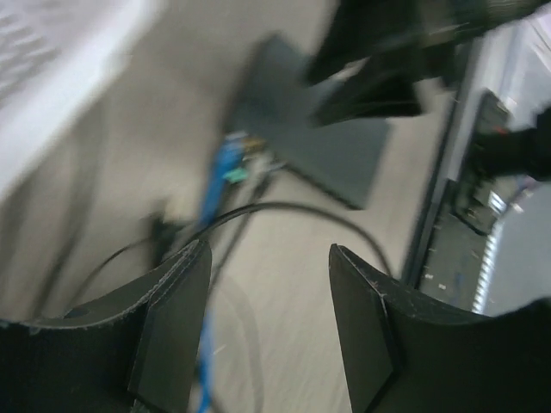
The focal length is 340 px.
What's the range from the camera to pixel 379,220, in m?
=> 0.375 meters
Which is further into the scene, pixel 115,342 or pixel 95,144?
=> pixel 95,144
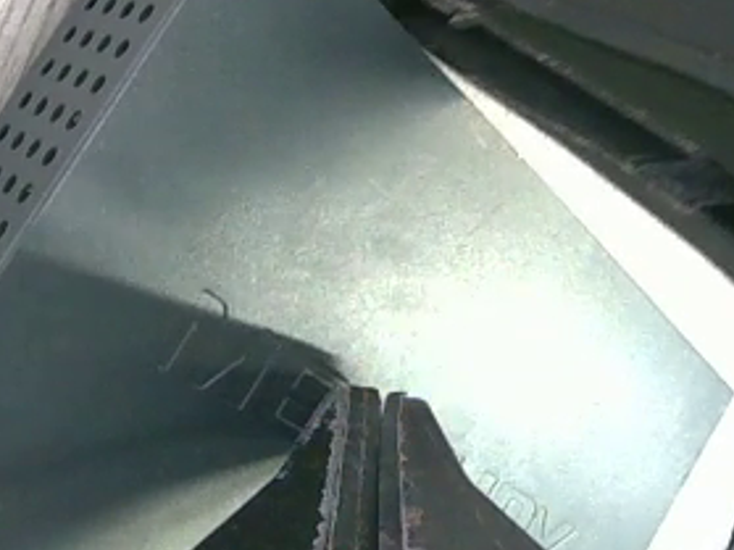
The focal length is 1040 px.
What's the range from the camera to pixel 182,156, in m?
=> 0.121 meters
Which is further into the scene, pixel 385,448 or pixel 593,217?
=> pixel 593,217
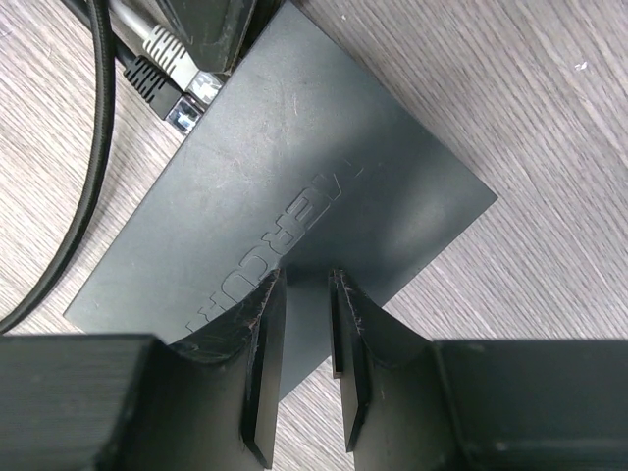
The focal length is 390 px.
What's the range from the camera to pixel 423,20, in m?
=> 0.142 meters
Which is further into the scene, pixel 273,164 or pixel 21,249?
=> pixel 21,249
